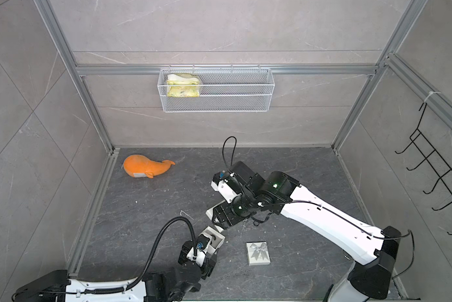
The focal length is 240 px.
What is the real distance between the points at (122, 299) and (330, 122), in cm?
111.3
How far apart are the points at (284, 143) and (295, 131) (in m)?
0.099
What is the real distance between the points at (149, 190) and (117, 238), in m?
0.237
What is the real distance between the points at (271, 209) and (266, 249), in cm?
42.1
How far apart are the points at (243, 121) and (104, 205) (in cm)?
73.4
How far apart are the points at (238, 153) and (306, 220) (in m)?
0.751
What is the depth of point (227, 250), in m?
0.894
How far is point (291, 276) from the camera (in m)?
0.831
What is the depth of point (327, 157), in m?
1.192
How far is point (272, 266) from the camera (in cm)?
85.3
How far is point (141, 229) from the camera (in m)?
0.946
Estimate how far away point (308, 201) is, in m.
0.475
